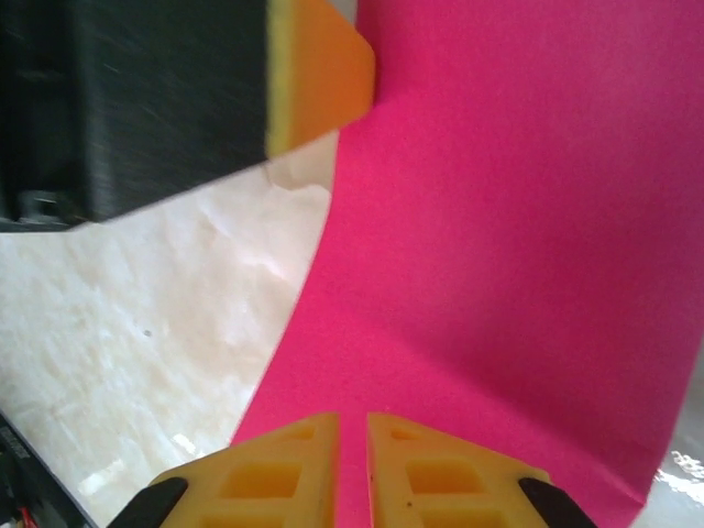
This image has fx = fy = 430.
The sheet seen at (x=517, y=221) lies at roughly 97 millimetres from the camera.
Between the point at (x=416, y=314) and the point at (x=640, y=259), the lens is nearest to the point at (x=640, y=259).
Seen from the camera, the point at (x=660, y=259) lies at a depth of 84 millimetres.
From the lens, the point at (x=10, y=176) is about 68 millimetres away.
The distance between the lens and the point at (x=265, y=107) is 70 millimetres.
